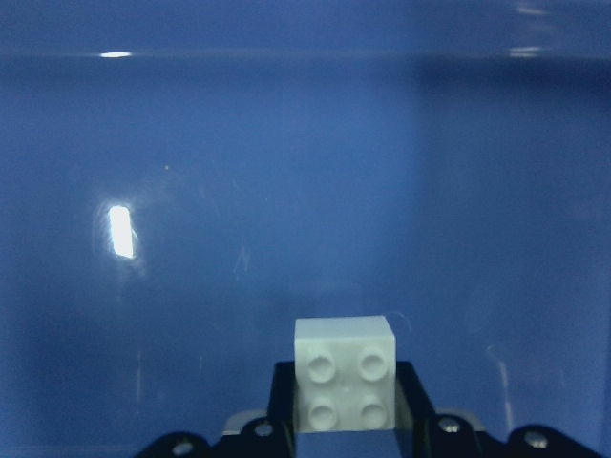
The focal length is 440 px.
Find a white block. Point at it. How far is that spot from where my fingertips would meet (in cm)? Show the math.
Where the fingertips would meet: at (342, 389), depth ≈ 16.0 cm
White block: at (345, 355), depth ≈ 14.1 cm
Ahead = object depth − fingertip depth = 14.1 − 16.0 = -1.9 cm
Right of the fingertips ≈ -0.1 cm
Down from the fingertips ≈ -1.8 cm
Straight-line distance = √(ahead² + right² + down²) = √((-1.9)² + (-0.1)² + (-1.8)²) = 2.6 cm
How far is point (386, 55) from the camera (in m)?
0.163
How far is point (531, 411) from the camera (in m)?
0.189
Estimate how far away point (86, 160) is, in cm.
16.4
